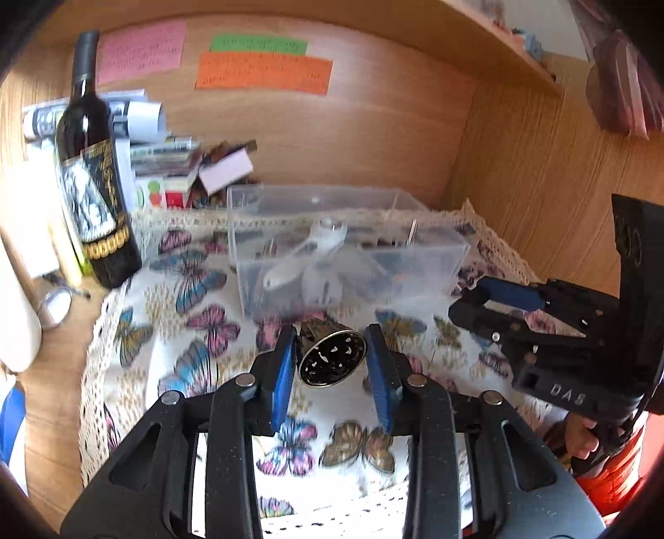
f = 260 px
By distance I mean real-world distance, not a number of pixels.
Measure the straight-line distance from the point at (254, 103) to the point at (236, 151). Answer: It's about 9.6 cm.
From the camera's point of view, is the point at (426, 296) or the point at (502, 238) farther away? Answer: It's the point at (502, 238).
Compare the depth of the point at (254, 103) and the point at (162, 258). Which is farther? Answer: The farther one is the point at (254, 103).
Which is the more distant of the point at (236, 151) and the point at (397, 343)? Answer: The point at (236, 151) is further away.
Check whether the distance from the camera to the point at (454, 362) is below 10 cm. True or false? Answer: False.
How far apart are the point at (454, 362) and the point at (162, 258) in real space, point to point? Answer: Looks like 34.1 cm.
